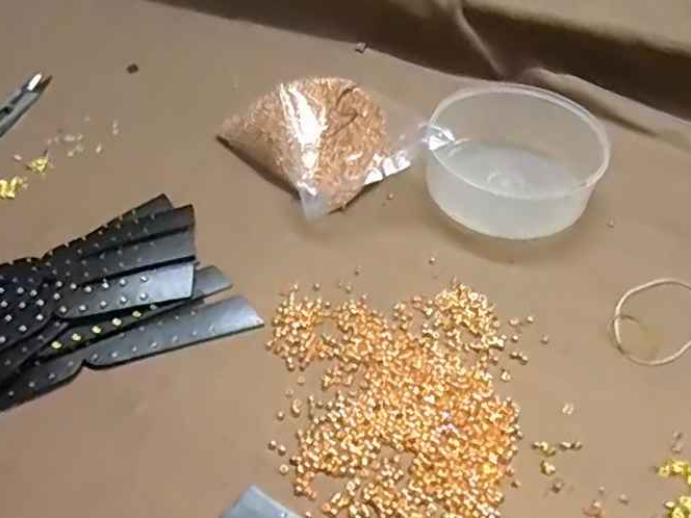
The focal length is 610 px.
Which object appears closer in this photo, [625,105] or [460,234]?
[460,234]

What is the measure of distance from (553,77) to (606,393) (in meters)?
0.329

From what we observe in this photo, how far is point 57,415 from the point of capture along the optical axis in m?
0.379

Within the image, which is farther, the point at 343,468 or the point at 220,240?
the point at 220,240

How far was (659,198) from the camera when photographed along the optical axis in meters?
0.495

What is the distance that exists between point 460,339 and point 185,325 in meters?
0.188

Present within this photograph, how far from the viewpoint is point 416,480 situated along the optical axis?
1.143 feet

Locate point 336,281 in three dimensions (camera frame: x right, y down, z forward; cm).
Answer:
(-0.6, 1.7, 44.7)

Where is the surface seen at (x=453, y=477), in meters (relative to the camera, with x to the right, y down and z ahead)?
(0.062, 0.126, 0.348)

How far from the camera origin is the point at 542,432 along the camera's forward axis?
367mm

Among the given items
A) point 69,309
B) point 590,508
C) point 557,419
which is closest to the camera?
point 590,508

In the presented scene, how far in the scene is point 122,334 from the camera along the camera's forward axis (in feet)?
1.350

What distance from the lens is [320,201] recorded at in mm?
487

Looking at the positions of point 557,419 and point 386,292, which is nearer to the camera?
point 557,419

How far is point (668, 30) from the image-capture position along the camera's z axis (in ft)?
1.813

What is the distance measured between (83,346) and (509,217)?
0.318m

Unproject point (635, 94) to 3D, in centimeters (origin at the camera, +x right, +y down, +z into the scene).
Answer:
(27.9, -15.9, 57.3)

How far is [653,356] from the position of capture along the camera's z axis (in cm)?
40.3

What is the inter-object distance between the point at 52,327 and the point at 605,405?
362mm

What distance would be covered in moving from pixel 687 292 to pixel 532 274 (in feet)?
0.365

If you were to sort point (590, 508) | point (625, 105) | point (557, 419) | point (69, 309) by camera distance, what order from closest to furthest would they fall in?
point (590, 508) < point (557, 419) < point (69, 309) < point (625, 105)

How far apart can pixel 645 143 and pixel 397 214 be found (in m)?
0.238

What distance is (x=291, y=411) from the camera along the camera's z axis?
1.244ft
